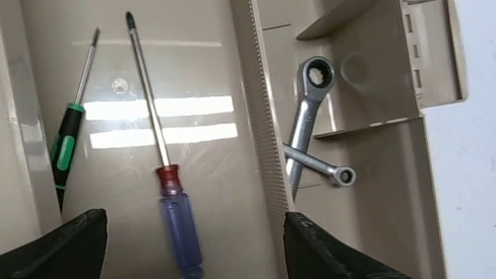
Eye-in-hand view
Q1. My fingers vs the black-handled screwdriver @ (x=63, y=150): how far apart, left to right?
A1. left: 3.2 inches

Q2. My fingers vs the larger wrench @ (x=315, y=75): how far apart, left to right?
A2. right: 4.3 inches

Q3. My fingers vs the toolbox @ (x=234, y=4): how far apart, left to right?
A3. right: 0.8 inches

Q4. how far ahead of the gripper tips is the larger wrench @ (x=315, y=75) along its axis
A4. around 9.7 inches

